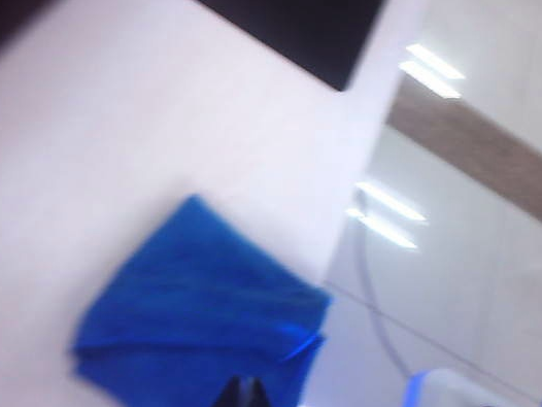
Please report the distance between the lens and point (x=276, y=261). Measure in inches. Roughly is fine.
It's about 15 inches away.
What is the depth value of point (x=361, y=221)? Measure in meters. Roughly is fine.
It's 1.42 meters away.
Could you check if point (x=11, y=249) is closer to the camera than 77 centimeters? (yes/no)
yes
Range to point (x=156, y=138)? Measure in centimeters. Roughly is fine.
40 centimeters, roughly.
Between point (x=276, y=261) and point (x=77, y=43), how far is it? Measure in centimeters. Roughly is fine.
My estimate is 25 centimeters.
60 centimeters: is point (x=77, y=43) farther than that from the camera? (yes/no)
no
